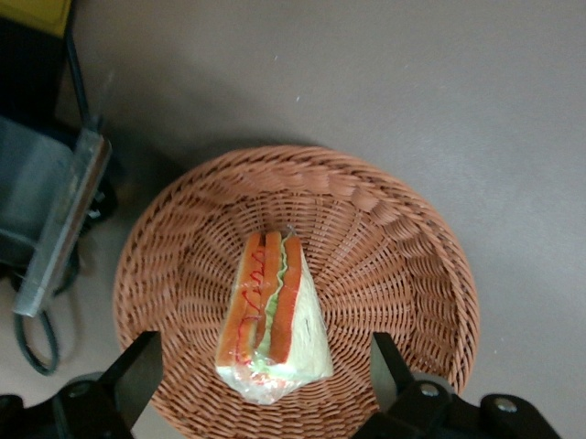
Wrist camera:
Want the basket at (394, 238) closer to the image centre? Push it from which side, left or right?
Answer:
Right
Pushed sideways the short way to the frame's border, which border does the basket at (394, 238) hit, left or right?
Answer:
Right
